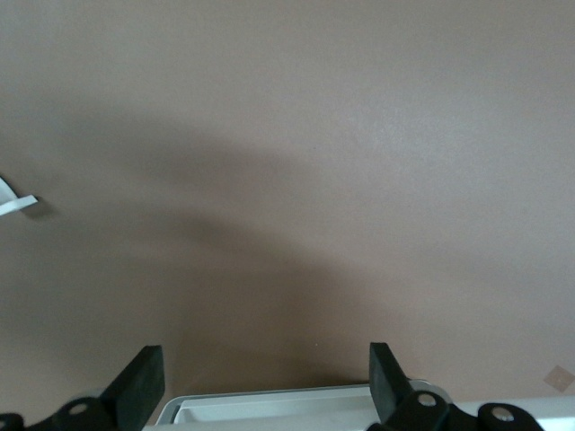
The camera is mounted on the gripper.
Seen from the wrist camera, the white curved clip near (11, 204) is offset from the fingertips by 23.6 centimeters left.
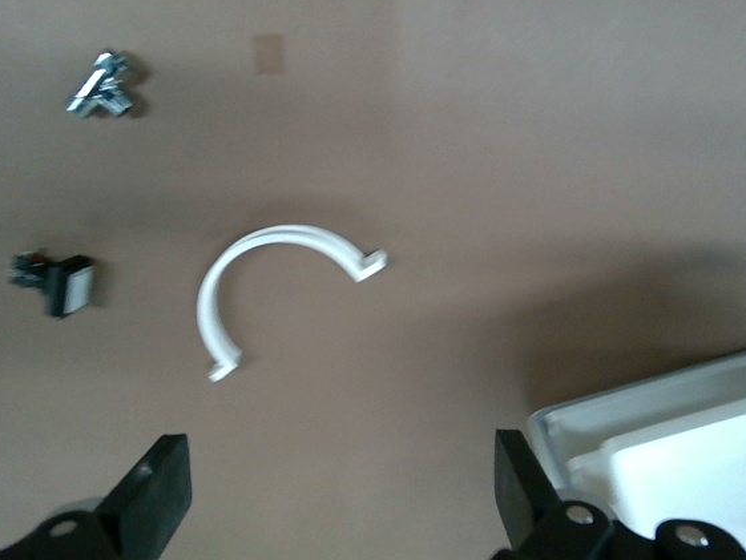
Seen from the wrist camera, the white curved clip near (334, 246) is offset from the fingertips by 2.8 centimeters left.
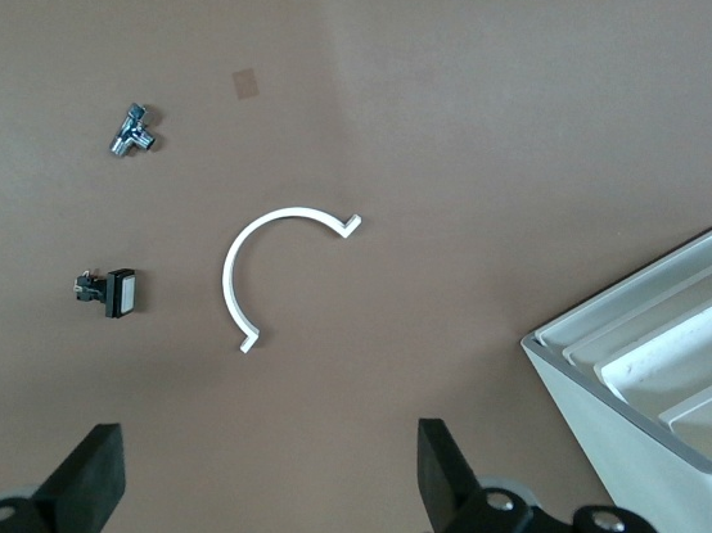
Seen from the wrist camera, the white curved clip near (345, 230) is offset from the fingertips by 5.4 centimeters right.
